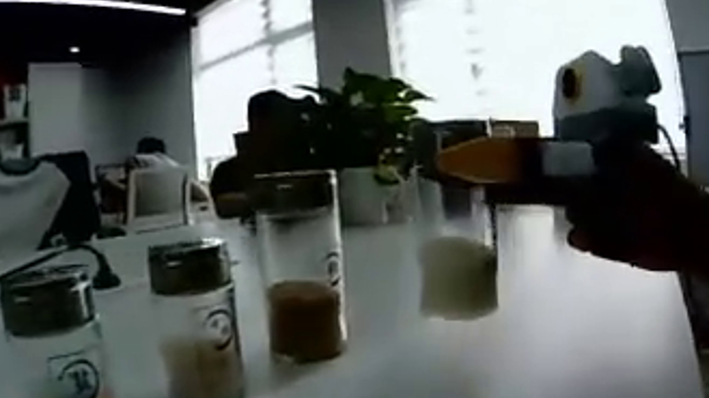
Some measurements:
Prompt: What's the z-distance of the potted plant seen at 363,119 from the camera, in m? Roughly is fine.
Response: 0.99 metres or so.

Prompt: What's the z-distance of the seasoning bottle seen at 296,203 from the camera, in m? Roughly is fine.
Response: 0.27 metres or so.

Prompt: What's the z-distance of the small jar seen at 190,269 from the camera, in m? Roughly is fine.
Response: 0.22 metres or so.

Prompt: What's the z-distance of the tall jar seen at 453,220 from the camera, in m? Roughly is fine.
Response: 0.25 metres or so.

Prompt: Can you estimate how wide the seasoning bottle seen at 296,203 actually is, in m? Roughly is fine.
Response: Approximately 0.05 metres.

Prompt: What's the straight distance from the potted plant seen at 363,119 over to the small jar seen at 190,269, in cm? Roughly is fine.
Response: Close to 84 centimetres.

